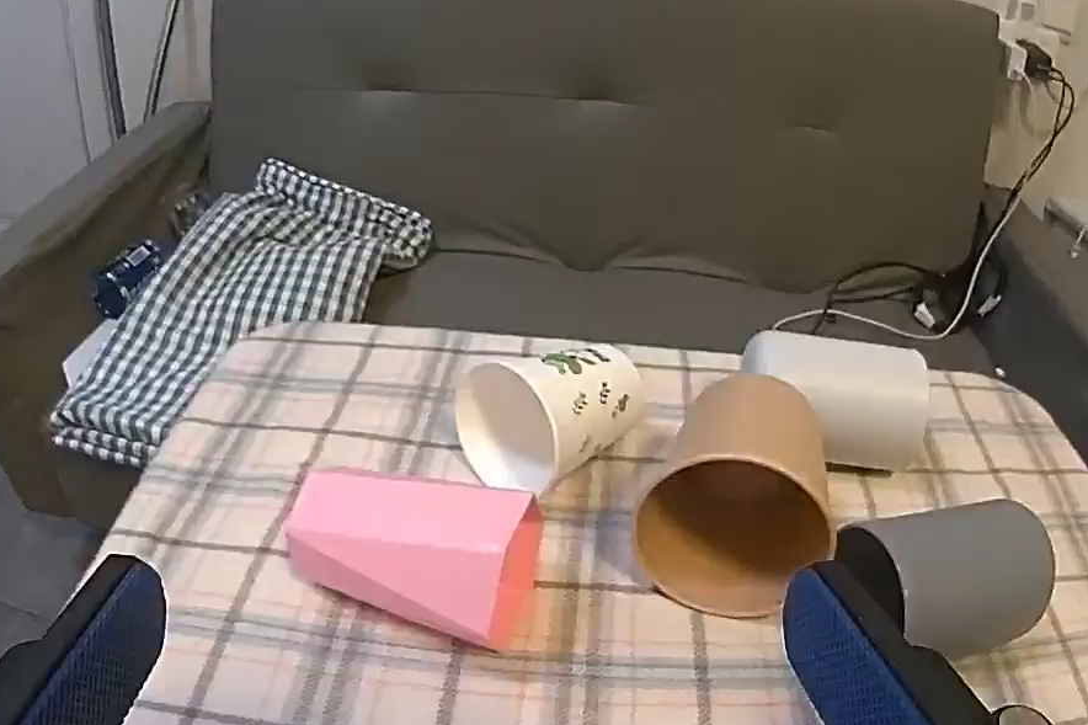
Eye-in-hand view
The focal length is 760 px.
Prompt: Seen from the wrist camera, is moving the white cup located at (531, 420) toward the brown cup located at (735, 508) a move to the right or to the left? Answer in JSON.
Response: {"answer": "right"}

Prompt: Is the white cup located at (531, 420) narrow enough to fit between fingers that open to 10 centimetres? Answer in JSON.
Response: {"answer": true}

